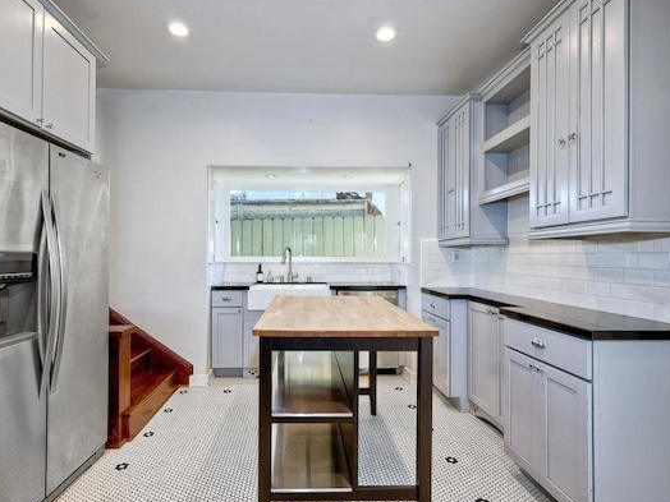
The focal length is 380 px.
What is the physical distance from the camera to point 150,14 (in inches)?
95.0

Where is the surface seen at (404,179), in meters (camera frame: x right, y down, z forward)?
(0.73, -0.76, 4.07)

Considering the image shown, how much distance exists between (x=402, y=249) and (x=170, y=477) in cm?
294

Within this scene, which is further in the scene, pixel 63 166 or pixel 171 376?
pixel 171 376

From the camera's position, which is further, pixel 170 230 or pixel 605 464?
pixel 170 230

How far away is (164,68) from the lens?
3106mm

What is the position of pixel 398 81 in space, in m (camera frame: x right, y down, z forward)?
(0.56, -1.51, 3.44)

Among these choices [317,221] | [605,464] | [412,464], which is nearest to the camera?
[605,464]

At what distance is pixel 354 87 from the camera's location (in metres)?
3.54

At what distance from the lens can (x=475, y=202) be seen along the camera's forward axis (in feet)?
10.3

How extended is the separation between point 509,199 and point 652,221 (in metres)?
1.49

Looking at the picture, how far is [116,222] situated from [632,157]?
3.77m

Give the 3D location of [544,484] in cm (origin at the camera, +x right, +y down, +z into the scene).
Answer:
(98, 110, 181)

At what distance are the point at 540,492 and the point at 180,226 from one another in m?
3.31

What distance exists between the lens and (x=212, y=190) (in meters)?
3.92

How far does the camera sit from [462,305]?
300 centimetres

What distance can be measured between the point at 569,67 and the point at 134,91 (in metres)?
3.47

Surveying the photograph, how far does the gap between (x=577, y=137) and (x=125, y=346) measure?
9.36 ft

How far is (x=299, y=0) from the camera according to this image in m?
2.32

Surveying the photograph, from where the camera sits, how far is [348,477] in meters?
1.79

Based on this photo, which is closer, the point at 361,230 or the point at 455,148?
the point at 455,148

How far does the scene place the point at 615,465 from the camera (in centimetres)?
156

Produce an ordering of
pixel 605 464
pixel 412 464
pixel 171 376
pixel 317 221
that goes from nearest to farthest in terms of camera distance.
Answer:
pixel 605 464 < pixel 412 464 < pixel 171 376 < pixel 317 221
